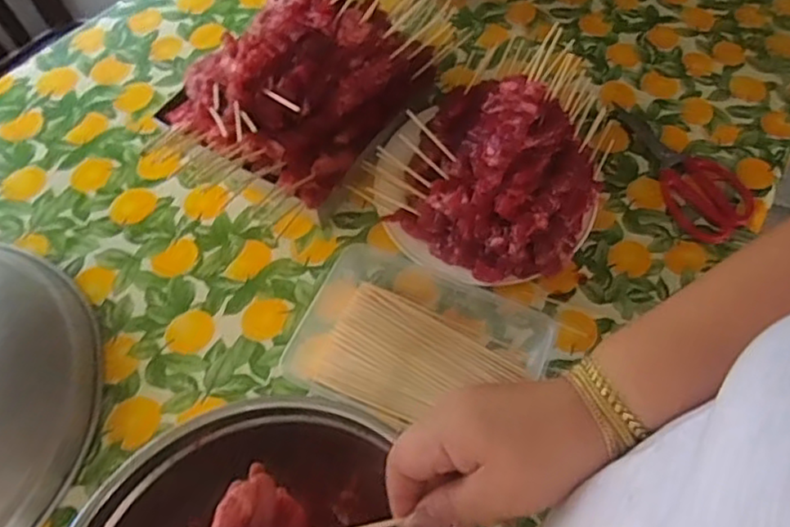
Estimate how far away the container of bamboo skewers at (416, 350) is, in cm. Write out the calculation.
Endpoints: (326, 276), (542, 374)
Physical size ≈ 23.8 cm
Apparent size = √((542 - 326)² + (374 - 276)²) = 237 px
Focal length ≈ 650 px
Distance from the camera = focal length · physical size / apparent size = 650 · 23.8 / 237 = 65.3 cm
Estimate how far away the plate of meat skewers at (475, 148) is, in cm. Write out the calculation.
Endpoints: (400, 245), (600, 99)
Physical size ≈ 28.5 cm
Apparent size = √((600 - 400)² + (245 - 99)²) = 248 px
Distance from the camera = focal length · physical size / apparent size = 650 · 28.5 / 248 = 74.7 cm
